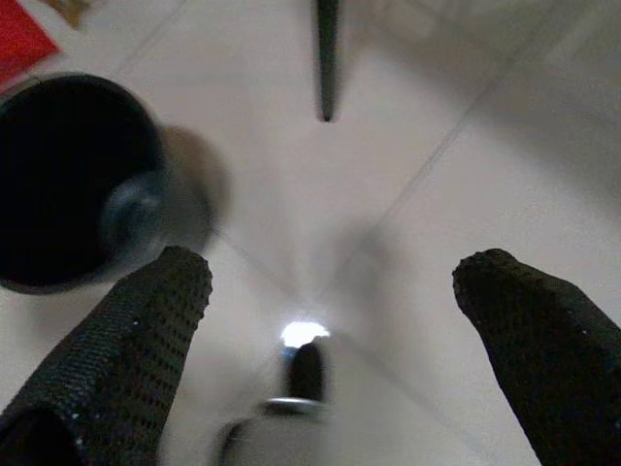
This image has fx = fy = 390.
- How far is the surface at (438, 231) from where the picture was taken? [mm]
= 642
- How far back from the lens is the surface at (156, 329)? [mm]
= 73
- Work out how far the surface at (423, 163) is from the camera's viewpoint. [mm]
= 660
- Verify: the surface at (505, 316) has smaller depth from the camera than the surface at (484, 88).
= yes
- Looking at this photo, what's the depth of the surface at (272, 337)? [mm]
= 634
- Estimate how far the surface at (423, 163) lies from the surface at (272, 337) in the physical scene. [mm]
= 380
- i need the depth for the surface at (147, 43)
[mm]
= 749
